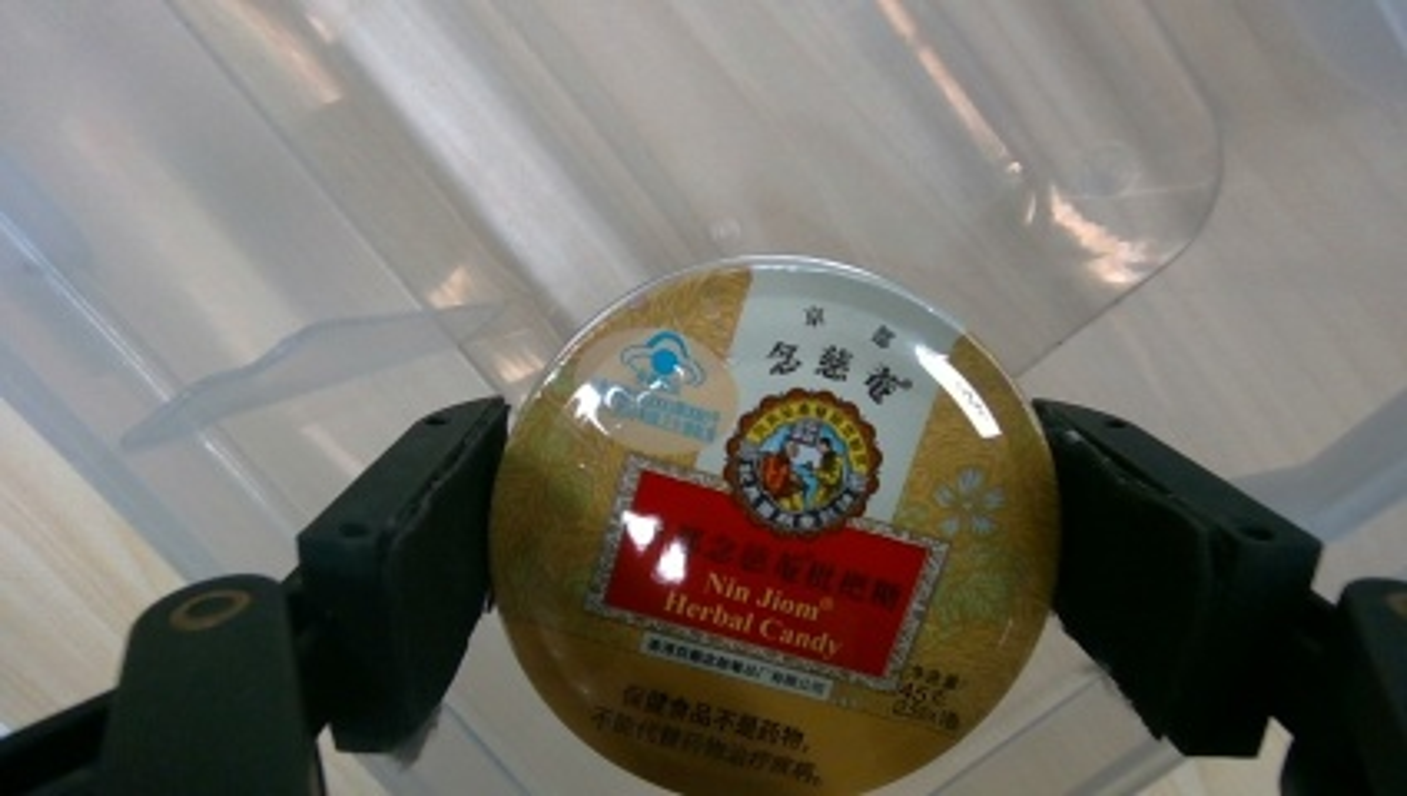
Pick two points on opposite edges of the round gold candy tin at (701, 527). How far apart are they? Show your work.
Real size ≈ 6.6 cm
Edge pixels: (492, 527), (1056, 527)
Apparent size = 1056 - 492 = 564 px
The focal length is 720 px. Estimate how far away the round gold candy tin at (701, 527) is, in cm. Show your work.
Distance from the camera = focal length × real size / apparent size = 720 × 6.6 / 564 = 8.4 cm
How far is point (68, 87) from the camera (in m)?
0.16
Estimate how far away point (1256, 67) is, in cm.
16.8
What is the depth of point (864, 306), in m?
0.08
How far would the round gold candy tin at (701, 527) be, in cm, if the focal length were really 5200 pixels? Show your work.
Distance from the camera = focal length × real size / apparent size = 5200 × 6.6 / 564 = 60.9 cm
